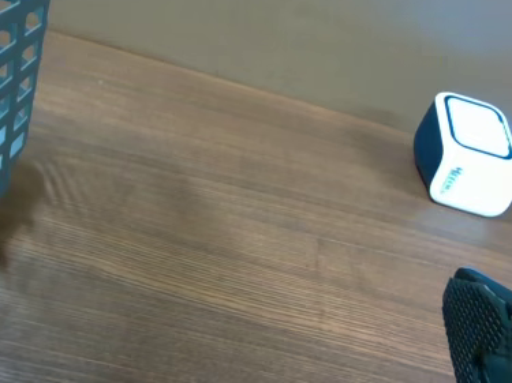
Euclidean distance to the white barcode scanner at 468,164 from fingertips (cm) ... 44.2
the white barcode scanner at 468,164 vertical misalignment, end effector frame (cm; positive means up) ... -15.2
